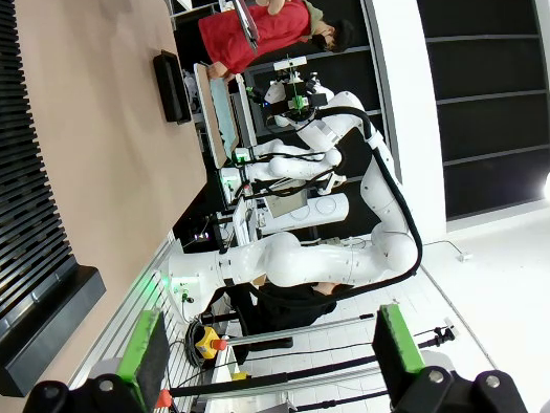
Tell me how far into the scene the point at (100, 17) sits, measured from the camera. (Unit: m) Leave out the unit.
0.56
What's the depth to the point at (448, 230)? (Unit: m) Leave out the unit.
5.17
Depth to the point at (180, 412), please. (Unit: m) Leave out the unit.
0.84
